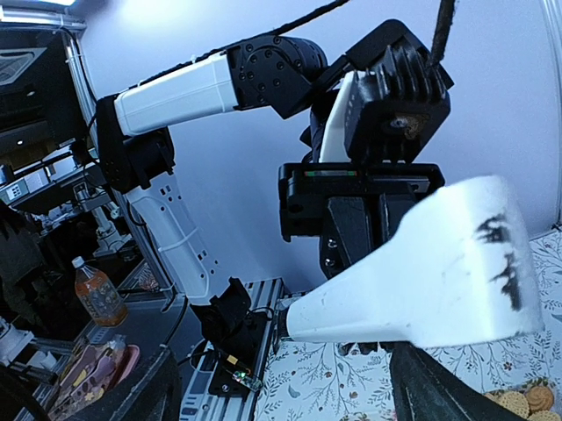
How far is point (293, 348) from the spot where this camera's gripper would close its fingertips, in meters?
0.427

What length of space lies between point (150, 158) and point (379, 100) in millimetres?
336

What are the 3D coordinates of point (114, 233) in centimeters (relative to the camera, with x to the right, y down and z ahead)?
(-74.9, 11.2, 119.7)

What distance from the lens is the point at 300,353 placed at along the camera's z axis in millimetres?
460

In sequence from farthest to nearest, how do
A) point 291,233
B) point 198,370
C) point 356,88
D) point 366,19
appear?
point 198,370 > point 366,19 > point 291,233 > point 356,88

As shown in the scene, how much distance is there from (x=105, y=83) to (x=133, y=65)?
9.0 cm

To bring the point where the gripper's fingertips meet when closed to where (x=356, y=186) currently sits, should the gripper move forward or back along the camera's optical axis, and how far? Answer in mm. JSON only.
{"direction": "forward", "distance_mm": 64}

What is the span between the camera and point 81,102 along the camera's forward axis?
55.8cm

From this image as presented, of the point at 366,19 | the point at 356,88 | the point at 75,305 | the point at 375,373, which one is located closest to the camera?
the point at 356,88

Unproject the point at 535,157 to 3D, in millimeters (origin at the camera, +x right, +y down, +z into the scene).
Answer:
(552, -112, 484)

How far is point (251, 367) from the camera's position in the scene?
1.470 feet

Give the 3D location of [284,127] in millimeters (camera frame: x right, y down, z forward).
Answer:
(6, -152, 549)

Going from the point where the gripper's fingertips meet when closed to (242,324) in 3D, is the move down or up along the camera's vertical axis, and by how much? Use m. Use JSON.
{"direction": "down", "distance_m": 0.139}

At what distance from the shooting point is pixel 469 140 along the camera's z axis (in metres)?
0.503

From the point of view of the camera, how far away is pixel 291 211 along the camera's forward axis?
6.60 inches

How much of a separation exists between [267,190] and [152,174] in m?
0.278

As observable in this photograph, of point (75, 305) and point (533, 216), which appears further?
point (75, 305)

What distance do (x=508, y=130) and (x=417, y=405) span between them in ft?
2.049

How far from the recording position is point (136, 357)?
20.62 inches

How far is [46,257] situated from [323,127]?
3.299 metres

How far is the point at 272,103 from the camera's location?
0.219 m

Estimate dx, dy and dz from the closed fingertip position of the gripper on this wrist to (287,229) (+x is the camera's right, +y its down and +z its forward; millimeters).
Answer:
(2, -40, 91)

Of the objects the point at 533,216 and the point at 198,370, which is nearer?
the point at 198,370

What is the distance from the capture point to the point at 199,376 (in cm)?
45.9

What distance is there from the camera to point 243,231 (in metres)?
0.657

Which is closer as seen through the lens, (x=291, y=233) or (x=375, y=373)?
(x=291, y=233)

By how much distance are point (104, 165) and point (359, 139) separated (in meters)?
0.348
